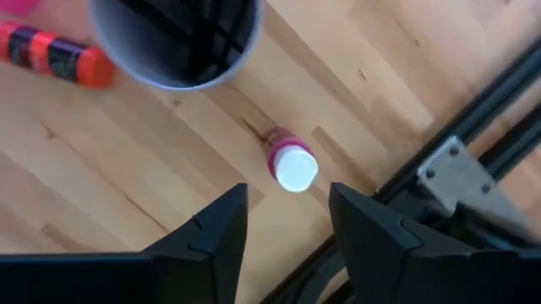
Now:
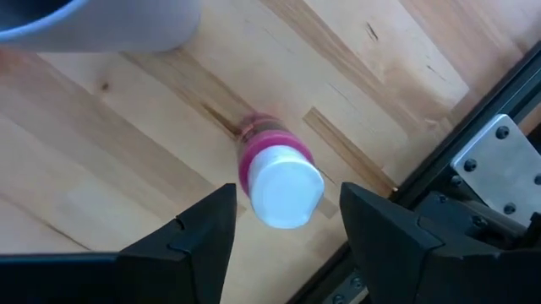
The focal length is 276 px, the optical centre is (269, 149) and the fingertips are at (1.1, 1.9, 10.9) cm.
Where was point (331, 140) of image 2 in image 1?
[330, 150]
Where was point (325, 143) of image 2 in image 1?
[326, 151]
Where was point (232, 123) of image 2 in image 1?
[261, 133]
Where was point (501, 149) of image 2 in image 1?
[454, 163]
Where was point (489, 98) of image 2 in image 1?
[449, 126]
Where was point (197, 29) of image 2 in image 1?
[242, 70]
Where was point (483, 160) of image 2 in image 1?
[440, 170]
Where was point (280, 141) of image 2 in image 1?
[293, 143]
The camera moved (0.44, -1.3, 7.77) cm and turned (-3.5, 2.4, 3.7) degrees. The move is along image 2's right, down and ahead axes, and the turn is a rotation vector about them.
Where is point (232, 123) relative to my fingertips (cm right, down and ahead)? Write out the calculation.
In image 1: (261, 133)
Lens distortion: small
Without the rotation = (261, 133) rotated by (3.5, -2.4, -3.7) degrees = (248, 117)
Parallax in x = 248 - 232 = 16 px
Pixels from centre = 248 - 269 = -21 px
Depth = (focal length · move right - pixels from centre · move ahead) / parallax = (276 · 0.44 - (-21) · 7.77) / 16 = (121.44 - (-163.17)) / 16 = 284.61 / 16 = 17.8 cm
Right of the camera = (x - centre x) · depth / focal length = (232 - 269) · 17.8 / 276 = -2.4 cm
Down from the camera = (y - centre y) · depth / focal length = (123 - 149) · 17.8 / 276 = -1.7 cm
Offset = (right, down, depth) - fingertips = (-2.4, -1.7, 17.8) - (1.1, 1.9, 10.9) = (-3.5, -3.6, 6.9) cm
Between the fingers? no
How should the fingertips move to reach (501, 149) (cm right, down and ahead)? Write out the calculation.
In image 1: (454, 163)
Lens distortion: small
Without the rotation = (454, 163) rotated by (3.5, -2.4, -3.7) degrees = (438, 135)
Parallax in x = 438 - 501 = -63 px
Pixels from centre = 438 - 269 = 169 px
Depth = (focal length · move right - pixels from centre · move ahead) / parallax = (276 · 0.44 - 169 · 7.77) / (-63) = (121.44 - 1313.13) / (-63) = -1191.69 / (-63) = 18.9 cm
Right of the camera ≈ 16.2 cm
Down from the camera ≈ -0.1 cm
Offset = (right, down, depth) - fingertips = (16.2, -0.1, 18.9) - (1.1, 1.9, 10.9) = (15.1, -2.0, 8.0) cm
Between the fingers? no
